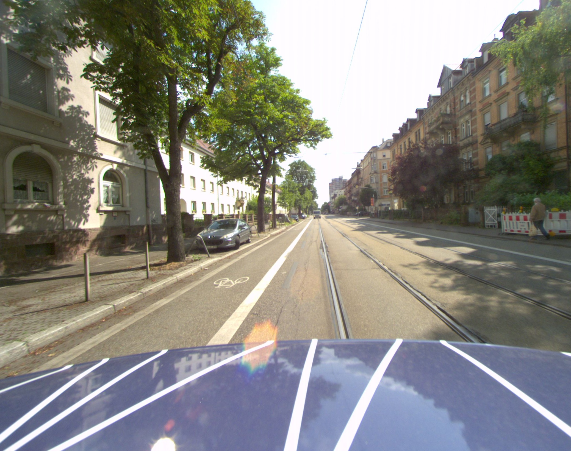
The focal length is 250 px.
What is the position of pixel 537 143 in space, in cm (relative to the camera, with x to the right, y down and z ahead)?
(1898, -616, 1630)

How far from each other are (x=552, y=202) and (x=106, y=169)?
66.9 feet

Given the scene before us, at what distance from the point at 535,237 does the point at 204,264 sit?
42.3 ft

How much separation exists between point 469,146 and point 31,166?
33.7 m

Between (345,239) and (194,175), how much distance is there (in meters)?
23.2

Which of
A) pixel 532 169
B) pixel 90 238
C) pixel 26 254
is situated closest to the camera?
pixel 26 254

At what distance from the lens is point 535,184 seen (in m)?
16.5

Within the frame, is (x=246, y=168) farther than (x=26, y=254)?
Yes

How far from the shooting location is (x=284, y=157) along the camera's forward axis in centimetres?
2284

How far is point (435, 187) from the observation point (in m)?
22.6

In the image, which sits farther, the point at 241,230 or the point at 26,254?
the point at 241,230

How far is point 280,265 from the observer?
8.45 metres

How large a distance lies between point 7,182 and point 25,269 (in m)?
2.53

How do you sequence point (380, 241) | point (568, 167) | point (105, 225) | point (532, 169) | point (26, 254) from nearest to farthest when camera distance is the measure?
1. point (26, 254)
2. point (105, 225)
3. point (380, 241)
4. point (568, 167)
5. point (532, 169)

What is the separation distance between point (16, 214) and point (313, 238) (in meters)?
12.3

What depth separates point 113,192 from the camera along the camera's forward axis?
1205 cm

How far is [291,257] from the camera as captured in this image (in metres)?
9.69

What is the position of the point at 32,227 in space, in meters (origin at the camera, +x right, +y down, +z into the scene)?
(-7.66, 0.02, 8.76)

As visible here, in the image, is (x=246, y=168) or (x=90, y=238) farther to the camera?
(x=246, y=168)

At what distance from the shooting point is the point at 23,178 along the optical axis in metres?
8.63

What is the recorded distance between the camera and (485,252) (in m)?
8.25

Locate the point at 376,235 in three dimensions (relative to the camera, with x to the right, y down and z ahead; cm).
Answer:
(593, 65, 1545)

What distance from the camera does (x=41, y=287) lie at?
7.05 m
